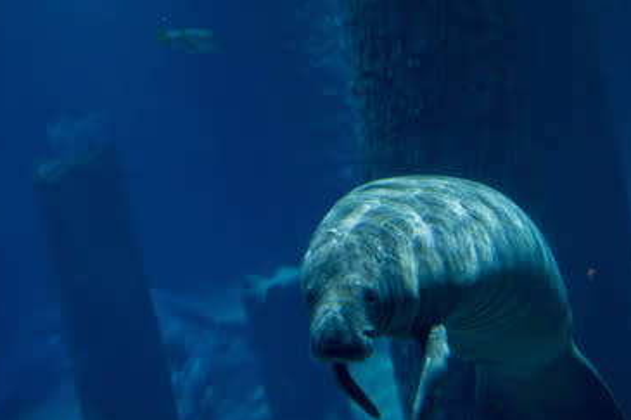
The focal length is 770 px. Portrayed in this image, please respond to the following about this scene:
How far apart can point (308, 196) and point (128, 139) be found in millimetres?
24419

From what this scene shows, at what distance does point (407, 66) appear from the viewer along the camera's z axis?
5.77m

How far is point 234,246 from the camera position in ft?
92.4

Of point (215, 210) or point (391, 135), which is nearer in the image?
point (391, 135)

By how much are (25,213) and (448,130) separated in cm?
4772

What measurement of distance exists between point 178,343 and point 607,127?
11.1m

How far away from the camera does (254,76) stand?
2416 centimetres

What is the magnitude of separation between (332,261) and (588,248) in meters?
5.83

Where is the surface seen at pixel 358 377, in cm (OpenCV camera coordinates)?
(83, 317, 1485)

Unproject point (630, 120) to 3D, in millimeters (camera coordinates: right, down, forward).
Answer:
(11854, -3380, 28426)

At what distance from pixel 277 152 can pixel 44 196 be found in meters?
11.1

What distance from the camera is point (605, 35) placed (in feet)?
135

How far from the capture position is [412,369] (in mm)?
5963

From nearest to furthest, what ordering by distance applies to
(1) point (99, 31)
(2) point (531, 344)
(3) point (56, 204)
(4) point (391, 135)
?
(2) point (531, 344) < (4) point (391, 135) < (3) point (56, 204) < (1) point (99, 31)

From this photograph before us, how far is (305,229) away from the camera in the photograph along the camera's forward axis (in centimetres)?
1836

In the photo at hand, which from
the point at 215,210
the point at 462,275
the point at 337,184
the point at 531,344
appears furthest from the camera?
the point at 215,210

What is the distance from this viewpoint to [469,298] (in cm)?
398

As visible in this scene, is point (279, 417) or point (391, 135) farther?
point (279, 417)

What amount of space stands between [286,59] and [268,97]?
291 cm

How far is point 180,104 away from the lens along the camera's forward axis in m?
36.5

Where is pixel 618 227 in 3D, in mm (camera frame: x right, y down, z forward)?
(3511, 201, 8828)

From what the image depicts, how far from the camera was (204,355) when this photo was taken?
1640 cm

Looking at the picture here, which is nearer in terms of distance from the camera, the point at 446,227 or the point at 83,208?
the point at 446,227
